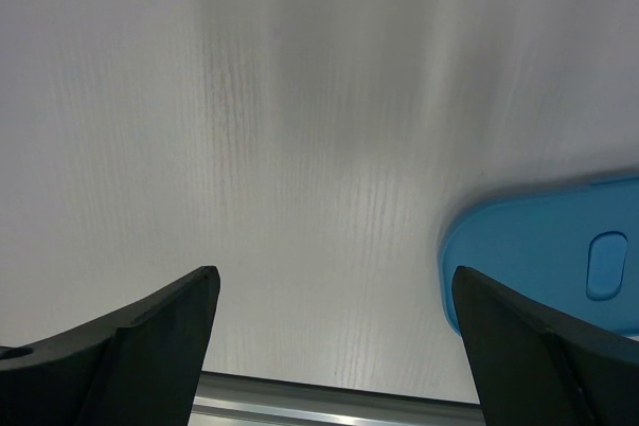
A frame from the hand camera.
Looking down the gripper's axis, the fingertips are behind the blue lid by 0.055 m.
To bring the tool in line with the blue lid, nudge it right.
